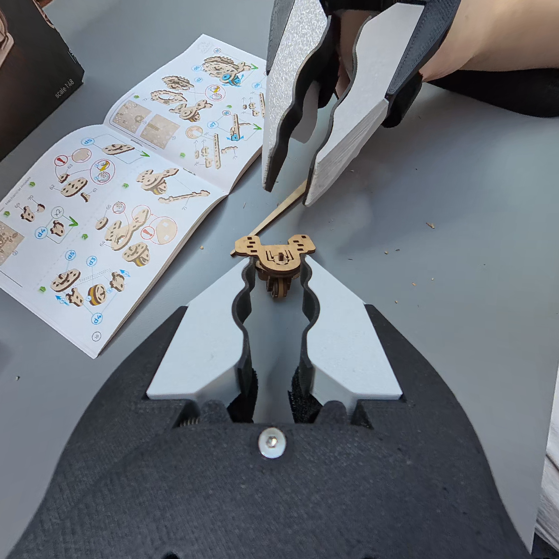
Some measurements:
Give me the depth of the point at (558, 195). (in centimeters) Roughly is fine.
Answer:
20 centimeters from the camera.
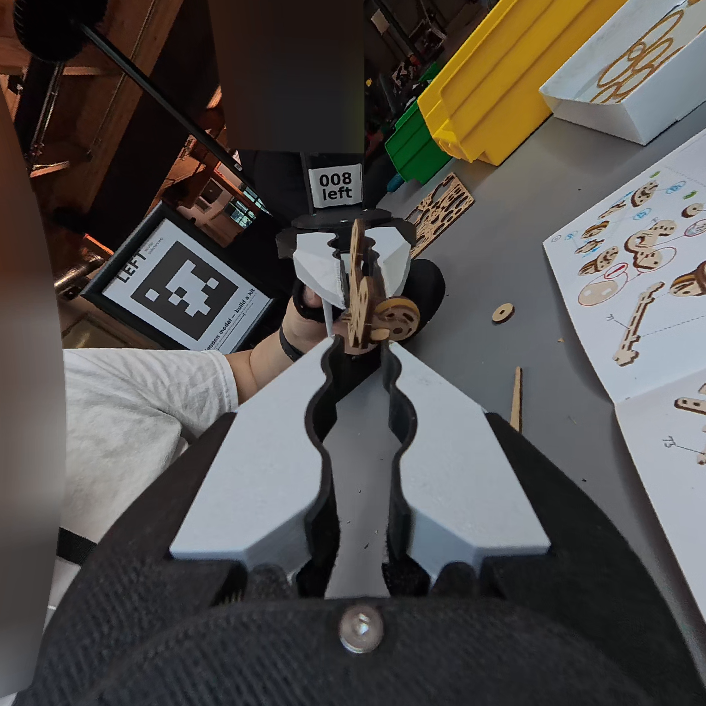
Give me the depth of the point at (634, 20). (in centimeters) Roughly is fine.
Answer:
33 centimeters from the camera.
